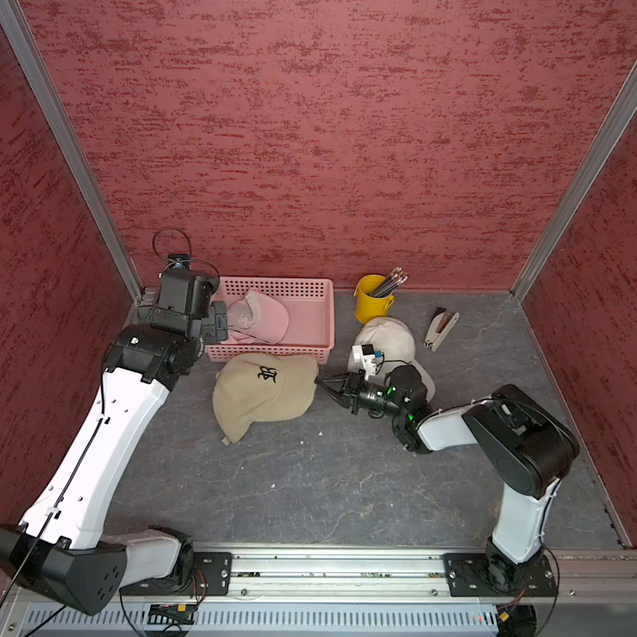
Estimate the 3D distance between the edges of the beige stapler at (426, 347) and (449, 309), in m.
0.142
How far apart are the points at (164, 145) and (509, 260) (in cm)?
98.7
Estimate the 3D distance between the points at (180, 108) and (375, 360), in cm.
68.3
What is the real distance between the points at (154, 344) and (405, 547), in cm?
64.4
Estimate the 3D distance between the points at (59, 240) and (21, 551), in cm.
69.7
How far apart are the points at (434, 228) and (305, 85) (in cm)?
50.5
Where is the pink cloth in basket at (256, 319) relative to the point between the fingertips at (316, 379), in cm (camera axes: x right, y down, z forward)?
-16.7, -13.7, 27.1
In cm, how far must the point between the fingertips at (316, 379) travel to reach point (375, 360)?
13.6
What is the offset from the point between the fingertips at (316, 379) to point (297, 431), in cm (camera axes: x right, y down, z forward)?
-4.3, 13.2, 7.7
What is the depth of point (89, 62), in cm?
79.0
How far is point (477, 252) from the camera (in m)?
1.162
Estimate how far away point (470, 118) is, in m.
0.869
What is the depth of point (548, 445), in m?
0.515
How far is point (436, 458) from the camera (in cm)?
90.7
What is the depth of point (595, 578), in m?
0.767
